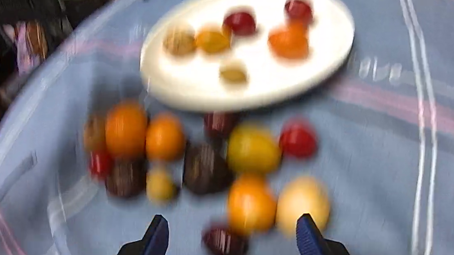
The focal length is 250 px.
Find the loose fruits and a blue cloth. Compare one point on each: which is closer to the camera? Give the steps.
Loose fruits: at (195, 162), depth ≈ 19.5 cm
Blue cloth: at (441, 174), depth ≈ 15.9 cm
Compare the depths: 15.9 < 19.5
Closer: blue cloth
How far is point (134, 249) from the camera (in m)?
0.08
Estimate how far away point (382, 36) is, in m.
0.25
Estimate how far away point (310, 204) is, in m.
0.15
